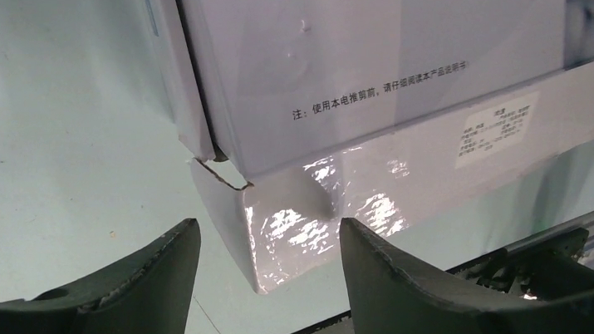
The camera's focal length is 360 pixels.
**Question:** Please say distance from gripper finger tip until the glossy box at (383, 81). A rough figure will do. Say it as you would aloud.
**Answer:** seventy-three millimetres

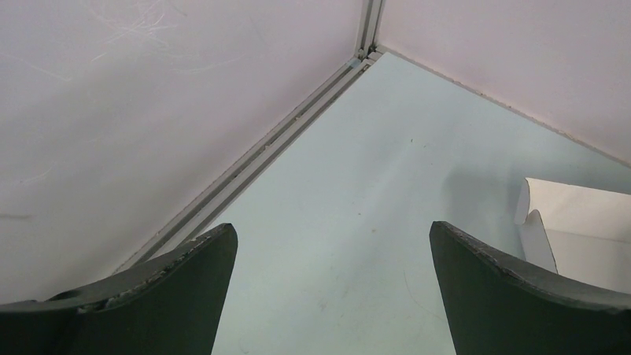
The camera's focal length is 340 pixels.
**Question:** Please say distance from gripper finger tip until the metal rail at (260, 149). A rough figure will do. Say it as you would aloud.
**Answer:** four hundred seventeen millimetres

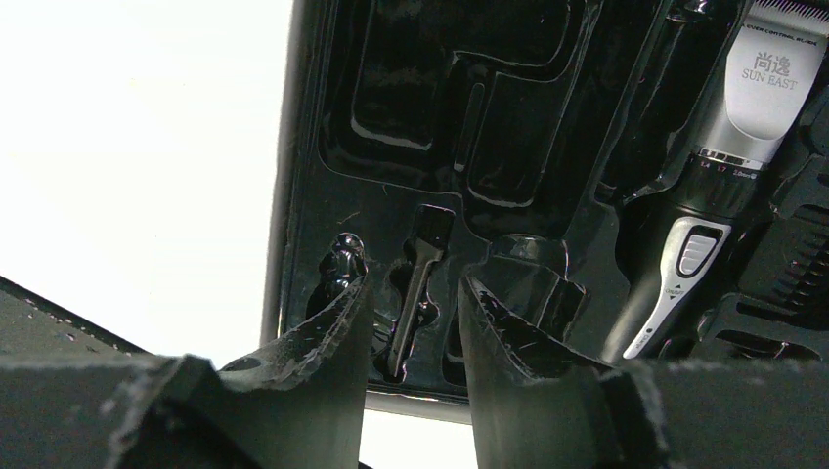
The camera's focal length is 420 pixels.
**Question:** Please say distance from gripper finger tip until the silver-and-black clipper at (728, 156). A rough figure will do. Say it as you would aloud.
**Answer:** one hundred twenty-seven millimetres

